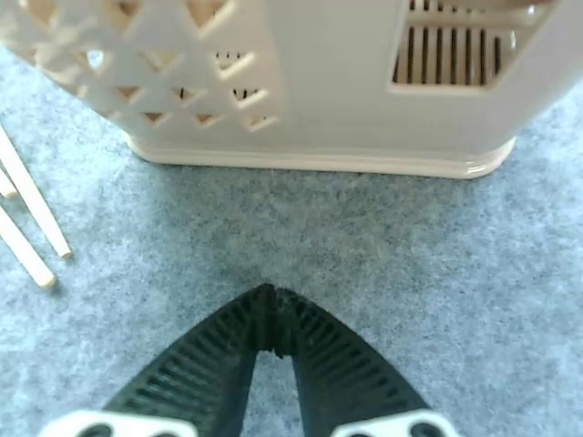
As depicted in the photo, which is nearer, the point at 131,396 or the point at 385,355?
the point at 131,396

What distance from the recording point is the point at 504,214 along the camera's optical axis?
0.465 ft

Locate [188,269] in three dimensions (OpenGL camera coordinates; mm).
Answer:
(-41, -18, -148)

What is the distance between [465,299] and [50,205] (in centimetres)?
15.5

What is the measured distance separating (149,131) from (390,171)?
82 millimetres

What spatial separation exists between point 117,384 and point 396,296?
3.95 inches

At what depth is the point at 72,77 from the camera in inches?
4.01

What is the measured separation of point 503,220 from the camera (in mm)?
141

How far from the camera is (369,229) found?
14.4 centimetres

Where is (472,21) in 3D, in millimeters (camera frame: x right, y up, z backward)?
(61, 70, -147)

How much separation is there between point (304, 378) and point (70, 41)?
3.46 inches

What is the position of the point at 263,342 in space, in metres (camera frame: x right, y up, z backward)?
(-0.011, -0.034, -0.113)

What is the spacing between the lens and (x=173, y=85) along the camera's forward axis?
10.1 centimetres

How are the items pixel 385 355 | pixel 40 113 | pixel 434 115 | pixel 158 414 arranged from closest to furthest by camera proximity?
pixel 158 414 < pixel 434 115 < pixel 385 355 < pixel 40 113

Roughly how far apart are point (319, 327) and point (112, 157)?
10.7 cm

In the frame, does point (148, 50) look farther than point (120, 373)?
No

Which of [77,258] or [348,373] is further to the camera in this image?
[77,258]

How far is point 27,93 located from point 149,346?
0.115 meters

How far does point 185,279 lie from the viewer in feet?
0.482

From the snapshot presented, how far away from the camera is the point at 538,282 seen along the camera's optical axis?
136 mm

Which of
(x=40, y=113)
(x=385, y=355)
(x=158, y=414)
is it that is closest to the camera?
(x=158, y=414)

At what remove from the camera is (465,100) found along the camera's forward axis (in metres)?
0.095

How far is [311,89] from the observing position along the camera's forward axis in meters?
0.097
